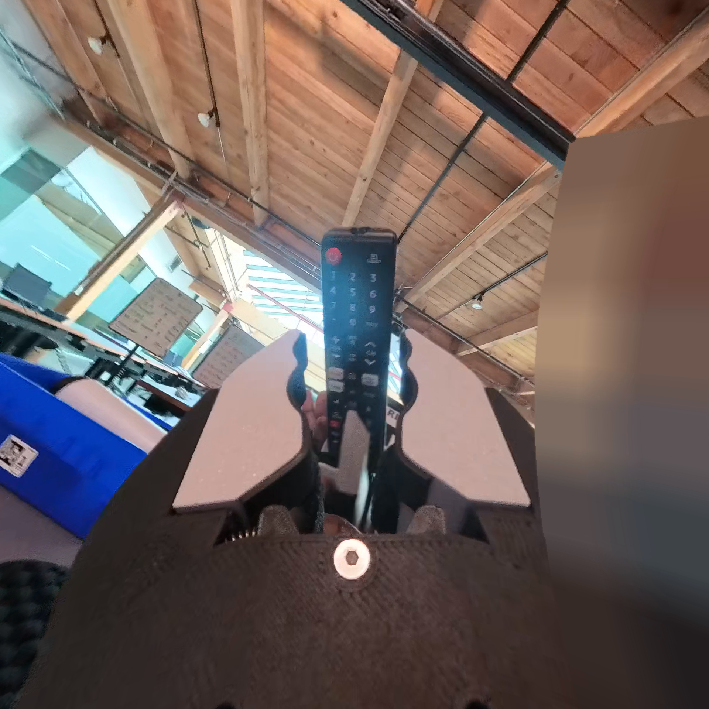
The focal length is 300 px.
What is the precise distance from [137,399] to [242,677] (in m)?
5.817

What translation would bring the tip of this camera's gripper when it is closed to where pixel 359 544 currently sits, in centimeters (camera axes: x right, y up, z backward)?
(0.1, -4.3, 9.2)

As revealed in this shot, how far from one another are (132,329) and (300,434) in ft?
5.382

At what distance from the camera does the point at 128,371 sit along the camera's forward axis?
163.32 inches

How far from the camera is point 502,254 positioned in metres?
3.135

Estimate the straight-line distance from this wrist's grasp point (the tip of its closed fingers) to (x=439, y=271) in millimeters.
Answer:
3524

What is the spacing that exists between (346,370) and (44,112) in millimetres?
6642

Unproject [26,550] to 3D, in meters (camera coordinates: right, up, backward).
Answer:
(-0.296, -0.177, -0.269)

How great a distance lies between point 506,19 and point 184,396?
2.915 m

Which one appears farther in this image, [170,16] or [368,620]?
[170,16]

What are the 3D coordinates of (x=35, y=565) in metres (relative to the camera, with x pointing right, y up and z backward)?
(-0.249, -0.165, -0.232)

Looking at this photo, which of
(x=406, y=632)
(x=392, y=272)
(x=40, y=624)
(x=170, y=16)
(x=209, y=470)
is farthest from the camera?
(x=170, y=16)

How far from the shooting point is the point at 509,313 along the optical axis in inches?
151.82

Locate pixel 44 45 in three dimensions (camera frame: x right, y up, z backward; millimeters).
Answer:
(-3821, 3803, -3666)

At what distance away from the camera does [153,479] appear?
0.216ft

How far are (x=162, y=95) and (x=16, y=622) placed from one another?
476.8 cm

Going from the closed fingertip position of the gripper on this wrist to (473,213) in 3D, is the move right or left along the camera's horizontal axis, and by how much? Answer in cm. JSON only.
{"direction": "right", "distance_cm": 115.1}

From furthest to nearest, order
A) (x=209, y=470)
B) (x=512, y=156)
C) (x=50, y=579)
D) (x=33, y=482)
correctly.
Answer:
(x=512, y=156), (x=33, y=482), (x=50, y=579), (x=209, y=470)

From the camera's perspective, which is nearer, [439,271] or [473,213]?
[473,213]

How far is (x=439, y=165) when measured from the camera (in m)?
2.642

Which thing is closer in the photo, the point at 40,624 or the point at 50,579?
the point at 40,624

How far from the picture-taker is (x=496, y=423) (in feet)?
0.261

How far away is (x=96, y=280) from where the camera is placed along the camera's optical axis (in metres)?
3.907

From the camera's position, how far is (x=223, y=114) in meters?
3.349

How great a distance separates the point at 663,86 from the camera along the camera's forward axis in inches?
59.04

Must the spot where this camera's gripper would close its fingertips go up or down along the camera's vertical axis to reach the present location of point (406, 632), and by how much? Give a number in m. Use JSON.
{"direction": "down", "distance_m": 0.049}

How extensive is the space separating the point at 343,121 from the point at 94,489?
3.330m
